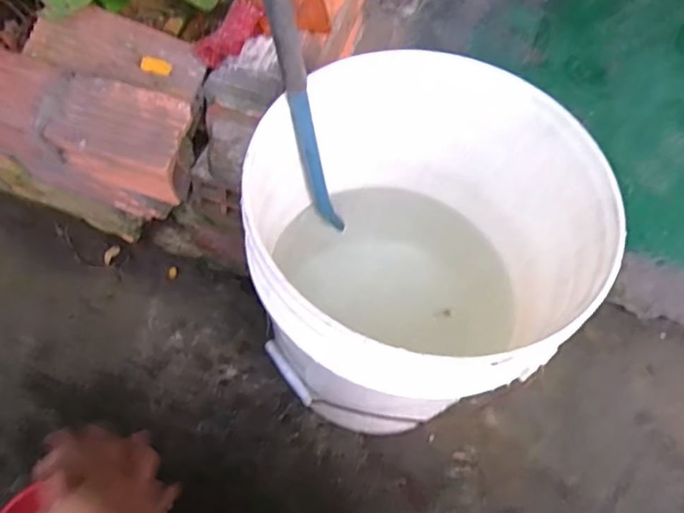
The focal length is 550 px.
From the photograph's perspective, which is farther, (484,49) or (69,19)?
(484,49)

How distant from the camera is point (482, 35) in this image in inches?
37.51

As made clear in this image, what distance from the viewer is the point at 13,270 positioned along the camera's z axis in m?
0.776

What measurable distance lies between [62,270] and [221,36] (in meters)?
0.427

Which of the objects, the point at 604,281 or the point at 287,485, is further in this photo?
the point at 287,485

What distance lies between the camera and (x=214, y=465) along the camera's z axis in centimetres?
66.6

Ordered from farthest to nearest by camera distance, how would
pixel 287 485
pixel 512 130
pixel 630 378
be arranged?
pixel 630 378, pixel 287 485, pixel 512 130

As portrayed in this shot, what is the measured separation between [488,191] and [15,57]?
1.703 feet

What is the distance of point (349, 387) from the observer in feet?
1.855

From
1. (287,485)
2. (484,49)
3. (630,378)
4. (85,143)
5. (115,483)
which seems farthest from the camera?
(484,49)

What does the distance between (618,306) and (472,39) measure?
0.491 metres

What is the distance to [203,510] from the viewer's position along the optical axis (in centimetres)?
63.9

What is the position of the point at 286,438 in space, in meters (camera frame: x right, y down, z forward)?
(-0.070, 0.228, 0.694)

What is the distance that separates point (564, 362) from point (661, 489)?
0.188m

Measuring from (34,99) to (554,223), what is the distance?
528 mm

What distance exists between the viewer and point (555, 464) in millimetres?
708

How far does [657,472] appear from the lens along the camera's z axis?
2.376ft

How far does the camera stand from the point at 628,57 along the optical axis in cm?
96.3

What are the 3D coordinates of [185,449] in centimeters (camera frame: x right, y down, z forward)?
(-19.1, 23.4, 66.8)

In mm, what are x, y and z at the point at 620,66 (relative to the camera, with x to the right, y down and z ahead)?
(468, -320, 952)

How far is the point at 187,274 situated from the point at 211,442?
0.239 metres

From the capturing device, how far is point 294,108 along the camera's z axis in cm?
51.0

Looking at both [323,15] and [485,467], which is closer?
[323,15]
